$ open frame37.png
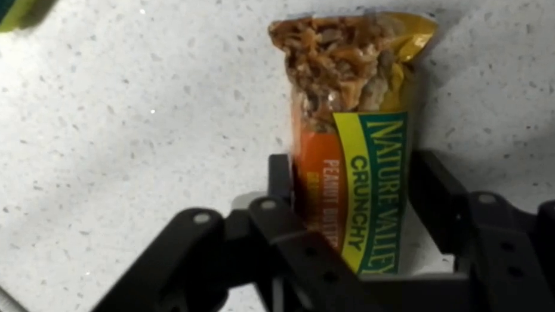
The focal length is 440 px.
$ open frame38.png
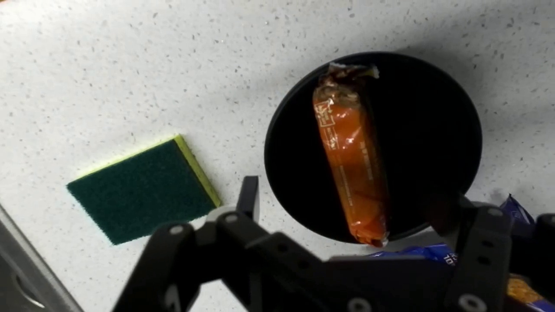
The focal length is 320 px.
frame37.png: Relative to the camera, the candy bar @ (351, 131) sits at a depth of 5.6 inches.
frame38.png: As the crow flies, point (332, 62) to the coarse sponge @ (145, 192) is 7.4 inches.
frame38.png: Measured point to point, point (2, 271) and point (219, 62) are 23.8 inches apart.
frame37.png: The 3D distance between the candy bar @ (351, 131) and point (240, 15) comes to 2.3 inches.
